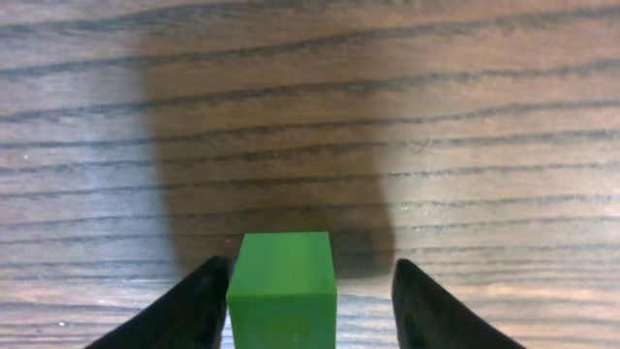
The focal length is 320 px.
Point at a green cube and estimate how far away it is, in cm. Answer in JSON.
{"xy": [282, 287], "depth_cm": 7.3}
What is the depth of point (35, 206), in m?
0.096
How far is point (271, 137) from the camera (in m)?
0.091
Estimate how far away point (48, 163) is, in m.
0.091
